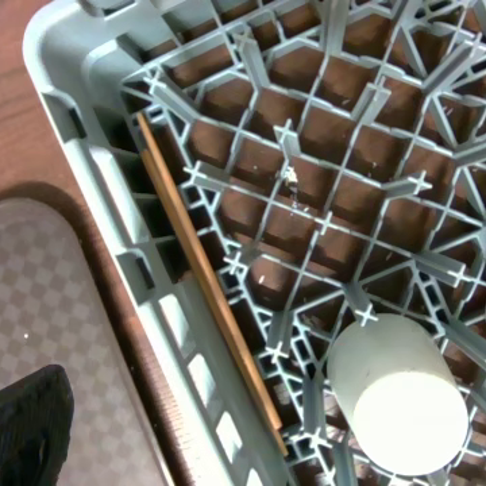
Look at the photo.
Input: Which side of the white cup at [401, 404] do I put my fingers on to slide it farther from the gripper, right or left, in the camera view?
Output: Left.
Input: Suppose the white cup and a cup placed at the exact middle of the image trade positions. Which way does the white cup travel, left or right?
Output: Left.
